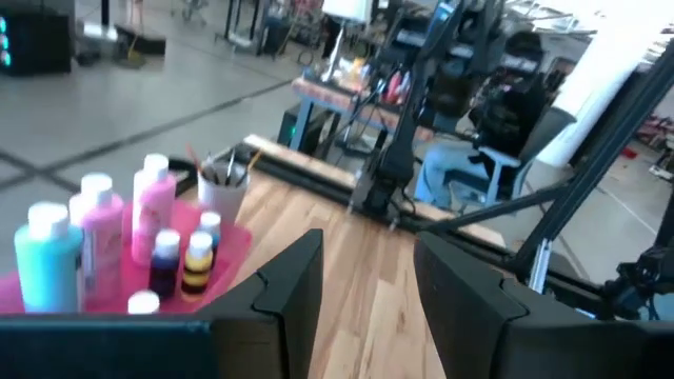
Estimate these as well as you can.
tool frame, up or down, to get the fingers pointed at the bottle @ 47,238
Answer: Down
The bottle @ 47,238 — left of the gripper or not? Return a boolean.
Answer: True
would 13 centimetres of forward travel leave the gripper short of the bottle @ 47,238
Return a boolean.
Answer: True
